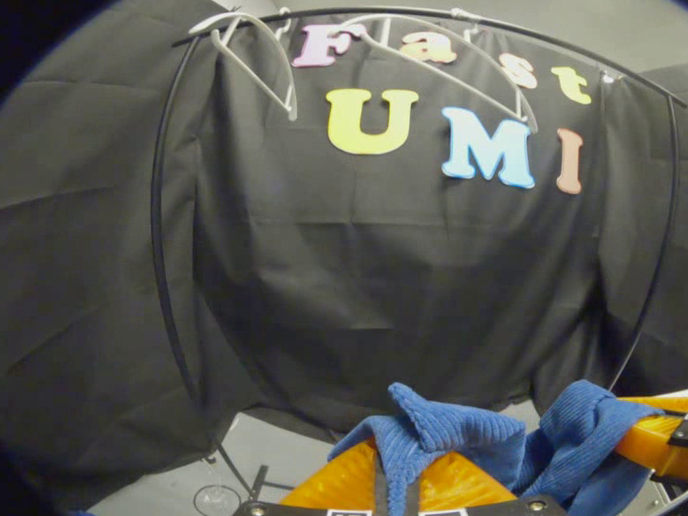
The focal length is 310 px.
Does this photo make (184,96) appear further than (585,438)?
Yes

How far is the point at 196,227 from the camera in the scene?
1.07 m

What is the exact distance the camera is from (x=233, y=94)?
0.98 metres

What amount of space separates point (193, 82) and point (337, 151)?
2.393ft

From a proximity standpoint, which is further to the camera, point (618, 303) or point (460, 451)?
point (618, 303)

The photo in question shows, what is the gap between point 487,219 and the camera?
89.9cm

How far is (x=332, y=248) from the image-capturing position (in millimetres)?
980

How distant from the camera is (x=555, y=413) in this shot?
0.462 ft

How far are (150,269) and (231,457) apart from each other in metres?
0.82

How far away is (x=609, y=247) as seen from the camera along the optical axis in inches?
32.46

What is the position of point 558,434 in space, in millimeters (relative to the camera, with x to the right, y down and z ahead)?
(133, 127, 125)

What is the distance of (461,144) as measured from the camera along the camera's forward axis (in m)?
0.92

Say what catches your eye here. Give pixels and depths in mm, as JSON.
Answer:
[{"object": "blue ribbed knit garment", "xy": [458, 434], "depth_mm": 102}]

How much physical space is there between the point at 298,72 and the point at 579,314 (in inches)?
63.20

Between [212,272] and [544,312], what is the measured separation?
50.90 inches

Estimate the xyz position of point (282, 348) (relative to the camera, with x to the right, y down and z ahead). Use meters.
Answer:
(-0.234, 0.370, 1.053)

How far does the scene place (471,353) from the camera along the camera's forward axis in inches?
37.98
